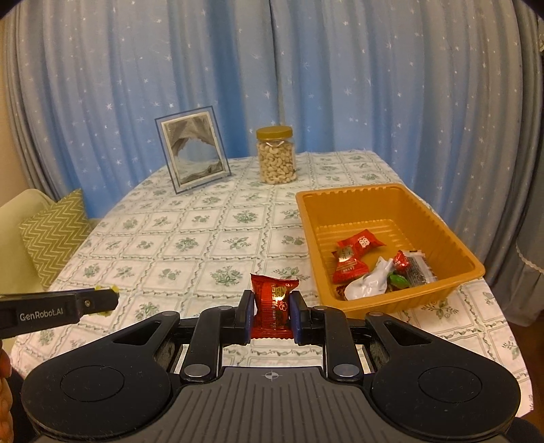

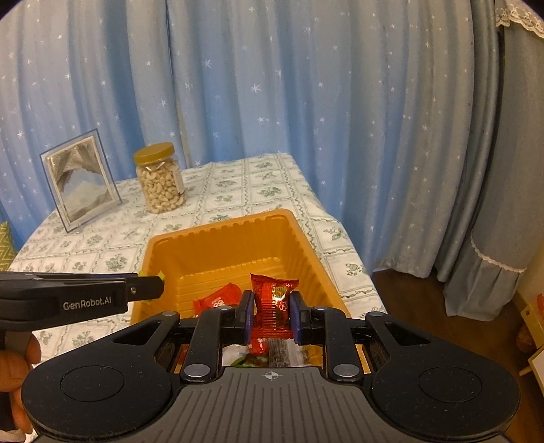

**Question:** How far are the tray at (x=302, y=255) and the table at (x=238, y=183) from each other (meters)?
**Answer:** 0.362

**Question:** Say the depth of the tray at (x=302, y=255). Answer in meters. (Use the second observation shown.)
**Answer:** 0.300

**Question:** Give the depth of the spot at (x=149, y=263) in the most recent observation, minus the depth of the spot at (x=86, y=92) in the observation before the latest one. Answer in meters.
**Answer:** -0.498

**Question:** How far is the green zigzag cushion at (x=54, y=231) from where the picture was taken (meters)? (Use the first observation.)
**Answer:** 0.807

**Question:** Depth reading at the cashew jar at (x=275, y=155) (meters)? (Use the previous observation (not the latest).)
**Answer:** 0.613

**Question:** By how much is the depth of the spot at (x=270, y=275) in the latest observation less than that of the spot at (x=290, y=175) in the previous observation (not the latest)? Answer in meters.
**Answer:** 0.287

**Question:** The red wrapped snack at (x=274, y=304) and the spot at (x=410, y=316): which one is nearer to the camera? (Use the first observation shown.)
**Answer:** red wrapped snack at (x=274, y=304)

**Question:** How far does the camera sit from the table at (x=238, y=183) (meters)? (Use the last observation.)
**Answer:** 0.608

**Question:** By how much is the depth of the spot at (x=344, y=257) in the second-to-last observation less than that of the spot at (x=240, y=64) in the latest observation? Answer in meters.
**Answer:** 0.295

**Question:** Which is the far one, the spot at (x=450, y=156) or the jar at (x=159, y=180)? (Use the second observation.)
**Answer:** spot at (x=450, y=156)

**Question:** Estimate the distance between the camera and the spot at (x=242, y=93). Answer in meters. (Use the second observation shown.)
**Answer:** 0.693

